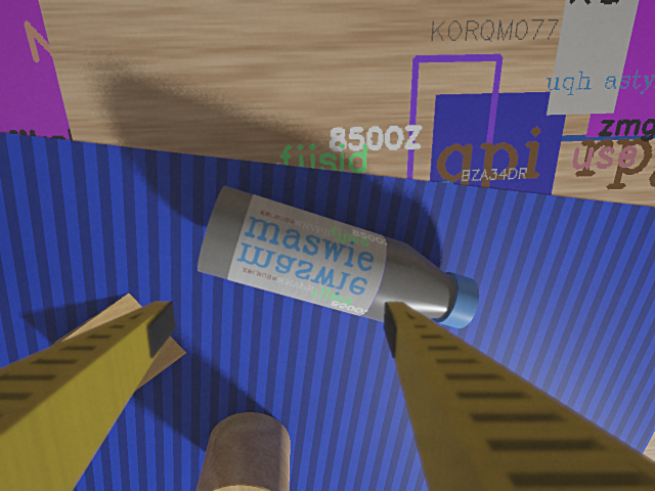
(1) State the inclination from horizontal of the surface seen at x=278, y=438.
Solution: Roughly 90°.
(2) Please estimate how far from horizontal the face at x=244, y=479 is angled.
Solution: Roughly 88°.
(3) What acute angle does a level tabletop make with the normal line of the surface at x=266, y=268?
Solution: Roughly 82°.
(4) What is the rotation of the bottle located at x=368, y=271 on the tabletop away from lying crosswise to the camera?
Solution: Roughly 19°.
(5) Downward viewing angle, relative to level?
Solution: Roughly 69°.
